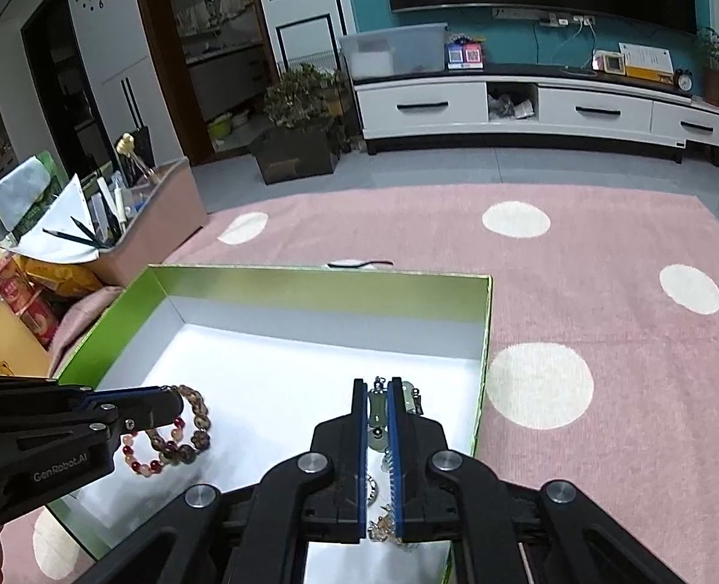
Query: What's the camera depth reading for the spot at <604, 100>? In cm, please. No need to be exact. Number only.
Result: 122
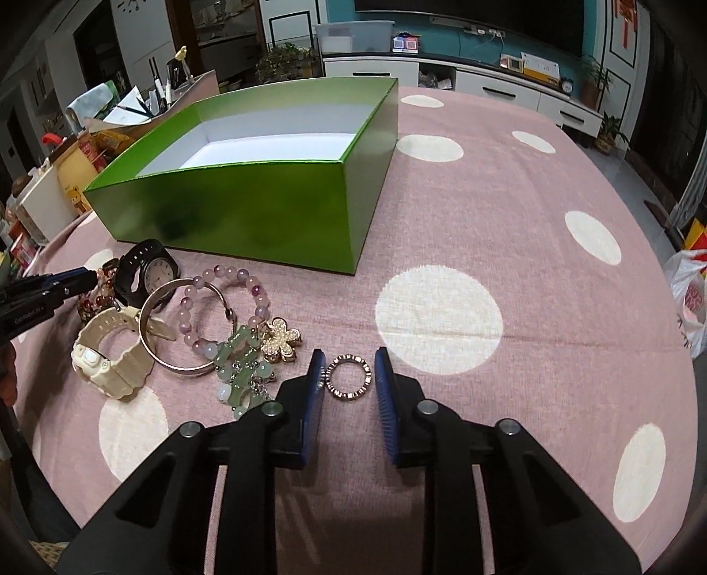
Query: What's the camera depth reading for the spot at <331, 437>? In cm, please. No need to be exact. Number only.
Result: 11
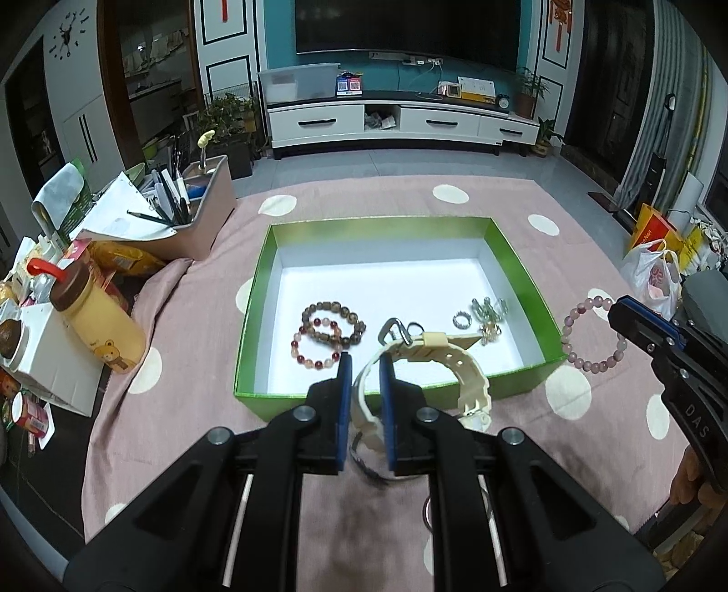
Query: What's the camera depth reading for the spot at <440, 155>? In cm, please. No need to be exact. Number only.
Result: 174
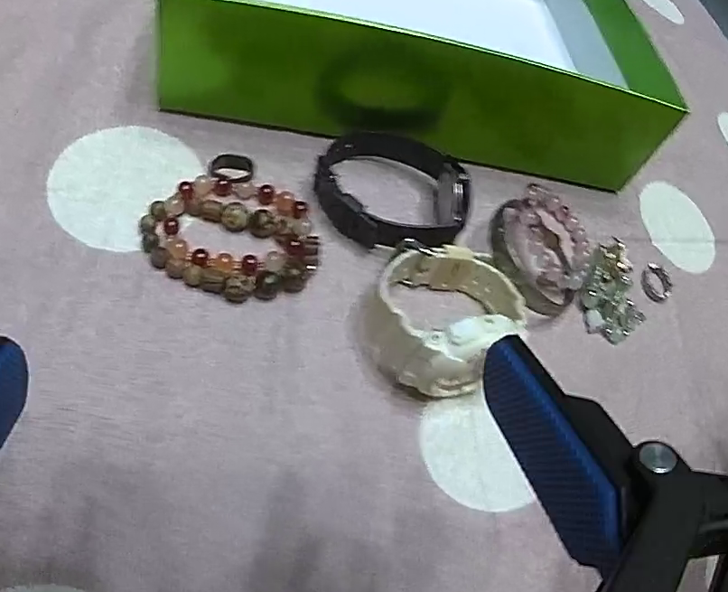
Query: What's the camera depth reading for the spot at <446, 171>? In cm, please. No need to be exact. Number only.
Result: 25
